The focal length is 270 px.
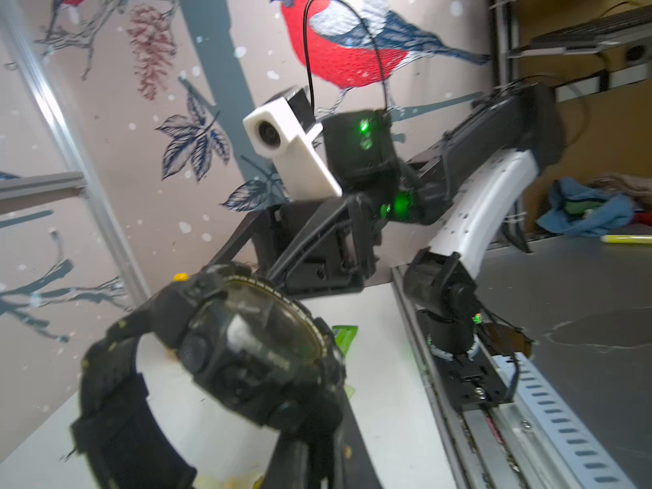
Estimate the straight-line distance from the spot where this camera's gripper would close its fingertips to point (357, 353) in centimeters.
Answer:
41.3

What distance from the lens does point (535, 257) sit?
610 mm

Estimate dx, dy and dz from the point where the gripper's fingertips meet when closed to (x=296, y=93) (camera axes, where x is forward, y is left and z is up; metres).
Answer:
(0.099, 0.018, 0.151)

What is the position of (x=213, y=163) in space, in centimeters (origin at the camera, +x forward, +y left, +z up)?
(65.1, 27.2, 18.4)

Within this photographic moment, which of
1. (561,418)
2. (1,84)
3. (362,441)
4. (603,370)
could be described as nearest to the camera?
(362,441)

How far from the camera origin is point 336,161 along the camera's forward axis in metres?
0.282

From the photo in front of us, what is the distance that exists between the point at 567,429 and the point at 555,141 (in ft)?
1.160

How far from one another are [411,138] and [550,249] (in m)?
0.382

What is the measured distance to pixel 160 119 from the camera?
0.626m

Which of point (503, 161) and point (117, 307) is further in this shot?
point (117, 307)

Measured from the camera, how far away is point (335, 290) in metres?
0.194

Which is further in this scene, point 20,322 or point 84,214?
point 84,214

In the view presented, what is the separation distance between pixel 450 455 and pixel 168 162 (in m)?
0.755

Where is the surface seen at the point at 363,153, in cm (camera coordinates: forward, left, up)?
(27.3, -3.7, 8.5)

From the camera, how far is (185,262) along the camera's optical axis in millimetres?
763

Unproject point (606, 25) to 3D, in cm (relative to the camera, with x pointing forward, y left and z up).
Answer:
(46.5, -46.8, 34.3)

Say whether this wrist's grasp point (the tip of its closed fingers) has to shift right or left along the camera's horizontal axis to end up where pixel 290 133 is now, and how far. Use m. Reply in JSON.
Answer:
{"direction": "left", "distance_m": 0.022}

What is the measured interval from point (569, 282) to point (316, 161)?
56.2 cm

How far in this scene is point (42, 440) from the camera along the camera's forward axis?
471 millimetres

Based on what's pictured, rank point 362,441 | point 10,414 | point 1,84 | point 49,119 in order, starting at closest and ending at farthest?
1. point 362,441
2. point 10,414
3. point 1,84
4. point 49,119

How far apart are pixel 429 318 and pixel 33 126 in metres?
0.948

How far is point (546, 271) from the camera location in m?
0.563

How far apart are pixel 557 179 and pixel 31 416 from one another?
1.233 m

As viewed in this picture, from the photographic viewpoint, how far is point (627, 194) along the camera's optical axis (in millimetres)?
610

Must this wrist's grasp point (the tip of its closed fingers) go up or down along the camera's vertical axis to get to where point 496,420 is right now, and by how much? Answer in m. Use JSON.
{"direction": "down", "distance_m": 0.145}

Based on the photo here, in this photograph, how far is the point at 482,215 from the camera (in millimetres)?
391
